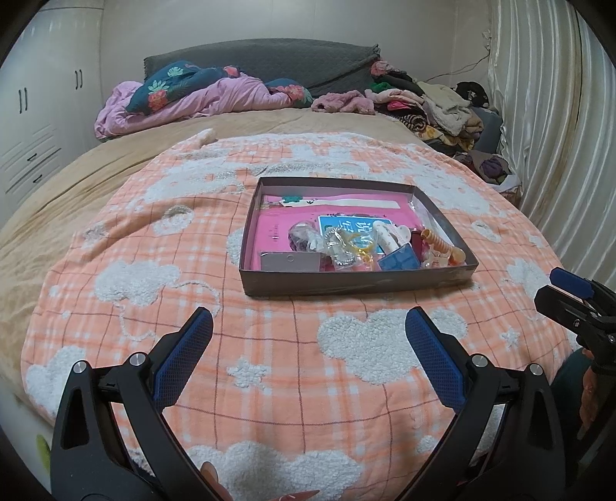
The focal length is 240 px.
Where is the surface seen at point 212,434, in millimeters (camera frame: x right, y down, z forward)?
(-81, 161, 143)

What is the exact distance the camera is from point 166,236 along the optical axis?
322mm

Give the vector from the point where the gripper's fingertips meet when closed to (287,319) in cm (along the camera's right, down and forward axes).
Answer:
(-2.0, 4.1, 10.3)

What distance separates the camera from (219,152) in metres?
0.600

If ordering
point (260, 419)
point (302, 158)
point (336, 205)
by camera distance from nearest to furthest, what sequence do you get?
point (260, 419), point (336, 205), point (302, 158)

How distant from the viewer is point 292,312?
0.790 feet

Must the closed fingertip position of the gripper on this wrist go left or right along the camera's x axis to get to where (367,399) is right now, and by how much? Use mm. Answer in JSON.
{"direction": "right", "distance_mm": 54}

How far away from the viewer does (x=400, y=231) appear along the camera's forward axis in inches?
12.29

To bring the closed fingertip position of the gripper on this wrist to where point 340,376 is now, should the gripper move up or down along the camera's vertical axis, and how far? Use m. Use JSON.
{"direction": "down", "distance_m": 0.085}

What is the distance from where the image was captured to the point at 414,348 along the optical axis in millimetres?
97

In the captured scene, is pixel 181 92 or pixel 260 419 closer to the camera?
pixel 260 419

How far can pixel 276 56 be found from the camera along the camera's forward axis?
1.518m

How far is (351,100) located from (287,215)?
1.407 metres

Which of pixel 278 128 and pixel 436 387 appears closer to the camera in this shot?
pixel 436 387

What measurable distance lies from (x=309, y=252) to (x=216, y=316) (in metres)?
0.120

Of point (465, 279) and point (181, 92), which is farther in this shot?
point (181, 92)

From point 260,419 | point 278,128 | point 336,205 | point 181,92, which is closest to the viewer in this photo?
point 260,419

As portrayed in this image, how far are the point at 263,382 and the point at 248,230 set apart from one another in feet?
0.604

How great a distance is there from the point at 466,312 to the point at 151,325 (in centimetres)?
37.5

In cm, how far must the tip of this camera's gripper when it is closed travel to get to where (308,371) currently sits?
10.2

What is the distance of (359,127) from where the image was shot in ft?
3.244

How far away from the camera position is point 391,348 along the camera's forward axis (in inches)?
8.51

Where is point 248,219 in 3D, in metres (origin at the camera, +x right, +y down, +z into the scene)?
(-0.076, -0.033, 0.297)

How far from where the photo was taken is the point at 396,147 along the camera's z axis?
2.405ft

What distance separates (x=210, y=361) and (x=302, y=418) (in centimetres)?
9.9

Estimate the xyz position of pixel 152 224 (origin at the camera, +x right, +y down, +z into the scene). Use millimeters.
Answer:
(-263, -36, 340)

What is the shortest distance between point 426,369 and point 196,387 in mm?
191
